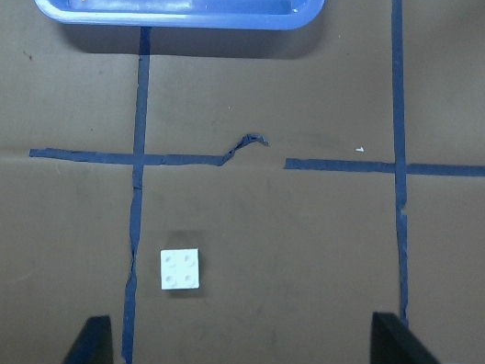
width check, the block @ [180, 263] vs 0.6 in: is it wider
Yes
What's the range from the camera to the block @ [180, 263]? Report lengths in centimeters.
35.9 cm
